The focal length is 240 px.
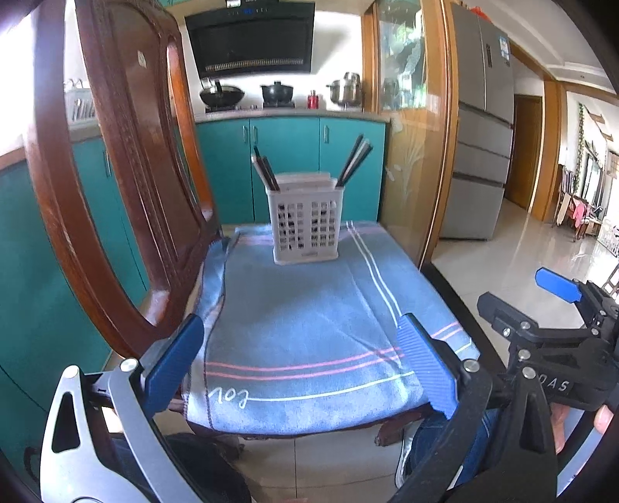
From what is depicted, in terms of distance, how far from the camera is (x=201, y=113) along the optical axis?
1.577 meters

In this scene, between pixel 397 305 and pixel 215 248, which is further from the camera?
pixel 215 248

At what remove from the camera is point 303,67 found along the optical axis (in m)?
1.430

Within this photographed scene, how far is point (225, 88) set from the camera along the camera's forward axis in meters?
1.232

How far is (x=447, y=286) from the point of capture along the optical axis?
1.070 m

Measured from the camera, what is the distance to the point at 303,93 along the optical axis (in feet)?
5.146

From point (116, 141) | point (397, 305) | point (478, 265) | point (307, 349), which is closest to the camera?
point (116, 141)

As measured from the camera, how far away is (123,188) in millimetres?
210

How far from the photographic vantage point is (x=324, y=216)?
0.444 meters

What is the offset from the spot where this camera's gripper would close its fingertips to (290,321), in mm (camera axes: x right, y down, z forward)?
(-12, 73, 214)

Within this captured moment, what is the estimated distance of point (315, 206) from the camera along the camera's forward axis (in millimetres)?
430

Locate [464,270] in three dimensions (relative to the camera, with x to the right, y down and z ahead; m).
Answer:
(1.015, 0.128, 1.194)

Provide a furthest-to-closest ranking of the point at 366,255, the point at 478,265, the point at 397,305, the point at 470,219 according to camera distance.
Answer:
the point at 470,219, the point at 478,265, the point at 366,255, the point at 397,305

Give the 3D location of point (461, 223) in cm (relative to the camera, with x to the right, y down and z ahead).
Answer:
(117.3, -18.5, 142.1)

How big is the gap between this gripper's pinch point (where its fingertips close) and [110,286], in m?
0.160

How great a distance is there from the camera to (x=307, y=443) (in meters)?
0.480

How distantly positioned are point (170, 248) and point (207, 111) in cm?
151.6

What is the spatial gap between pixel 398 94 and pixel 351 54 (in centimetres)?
74.2

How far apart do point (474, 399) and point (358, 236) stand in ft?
1.677

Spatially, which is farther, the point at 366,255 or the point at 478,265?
the point at 478,265

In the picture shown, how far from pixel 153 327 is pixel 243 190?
135.2 centimetres

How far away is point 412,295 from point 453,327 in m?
0.100

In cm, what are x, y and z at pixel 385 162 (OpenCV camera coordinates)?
(56.8, -56.9, 141.6)

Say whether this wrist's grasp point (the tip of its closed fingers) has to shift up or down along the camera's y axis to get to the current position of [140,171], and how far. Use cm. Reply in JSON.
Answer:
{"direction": "up", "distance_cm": 12.8}

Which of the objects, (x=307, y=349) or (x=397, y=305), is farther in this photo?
(x=397, y=305)

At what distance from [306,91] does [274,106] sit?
39.9cm

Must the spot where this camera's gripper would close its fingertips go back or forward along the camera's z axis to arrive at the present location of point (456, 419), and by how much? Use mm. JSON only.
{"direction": "back", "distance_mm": 88}
